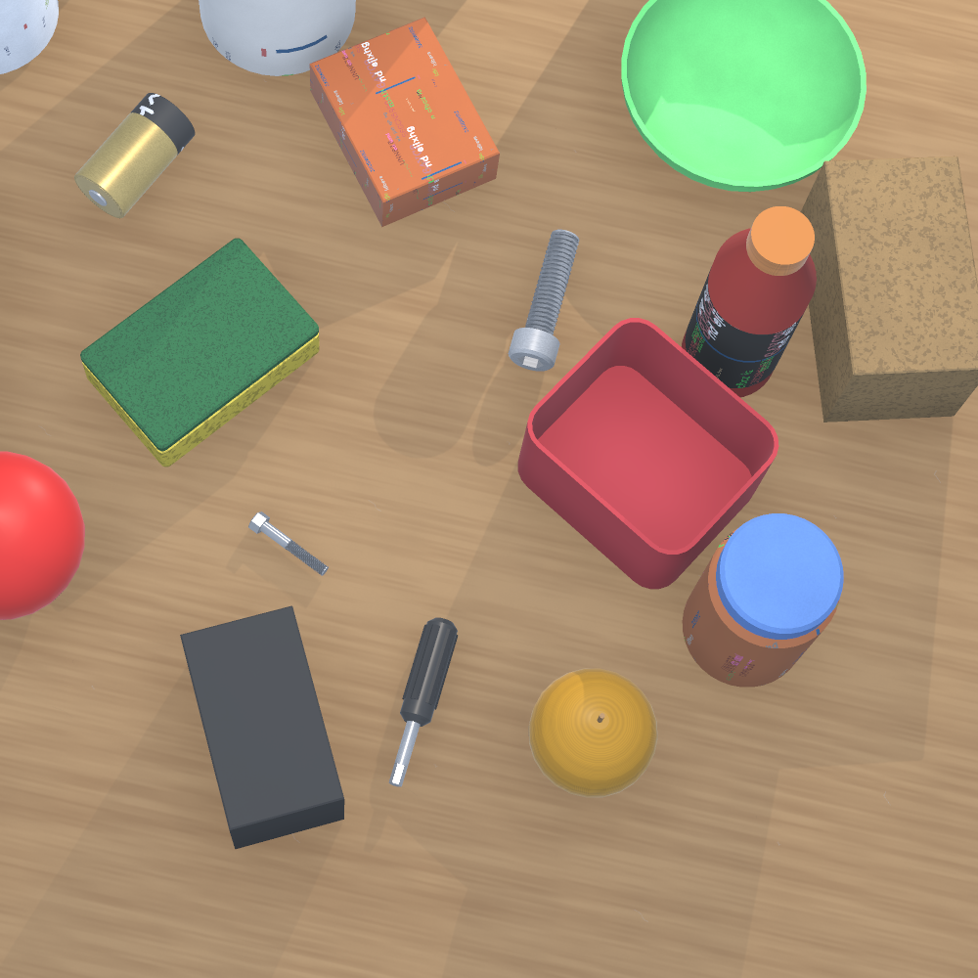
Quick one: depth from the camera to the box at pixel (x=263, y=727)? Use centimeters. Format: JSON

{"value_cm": 100.8}

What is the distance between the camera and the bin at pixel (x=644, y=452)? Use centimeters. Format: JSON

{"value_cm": 112.2}

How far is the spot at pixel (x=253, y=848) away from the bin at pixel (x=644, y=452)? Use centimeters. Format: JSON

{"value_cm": 28.6}

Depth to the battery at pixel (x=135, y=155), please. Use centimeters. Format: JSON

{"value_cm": 112.5}

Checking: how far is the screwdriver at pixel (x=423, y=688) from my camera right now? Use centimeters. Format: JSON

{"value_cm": 106.1}

